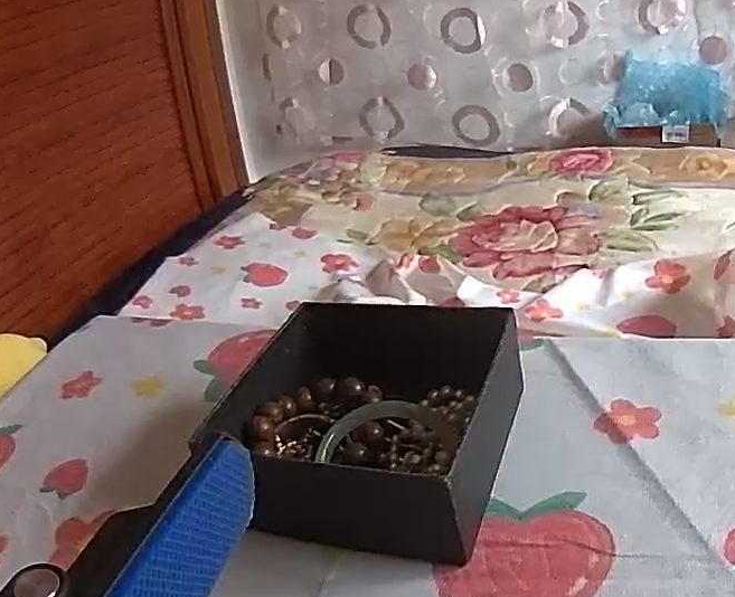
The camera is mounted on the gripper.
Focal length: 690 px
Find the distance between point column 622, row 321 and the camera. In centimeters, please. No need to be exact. 89 cm
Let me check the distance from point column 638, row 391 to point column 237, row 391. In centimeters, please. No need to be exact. 21 cm
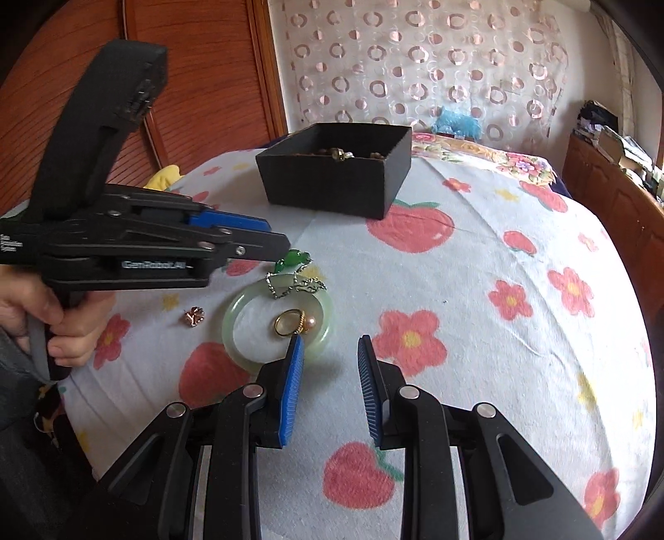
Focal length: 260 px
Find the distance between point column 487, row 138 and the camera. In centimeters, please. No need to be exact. 149 cm
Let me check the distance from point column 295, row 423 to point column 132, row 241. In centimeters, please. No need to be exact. 11 cm
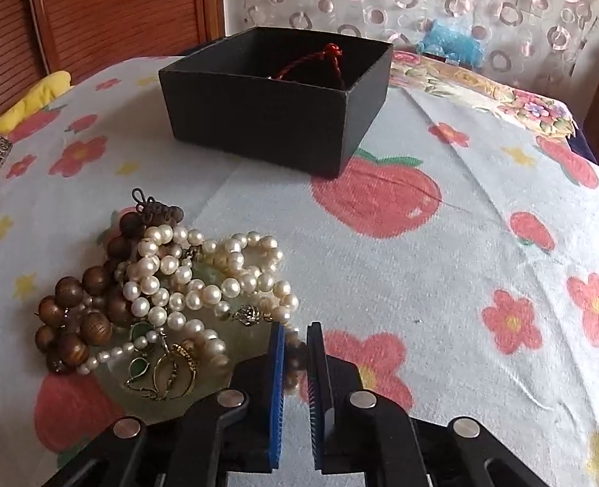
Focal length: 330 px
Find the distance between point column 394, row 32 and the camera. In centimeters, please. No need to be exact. 167 cm
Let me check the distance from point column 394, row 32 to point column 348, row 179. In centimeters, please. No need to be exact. 200 cm
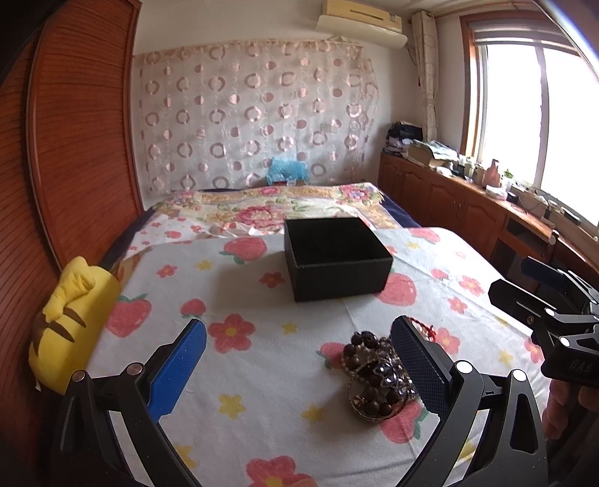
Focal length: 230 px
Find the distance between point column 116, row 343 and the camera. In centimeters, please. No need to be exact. 20 cm
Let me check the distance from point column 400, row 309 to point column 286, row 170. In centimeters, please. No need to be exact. 197 cm
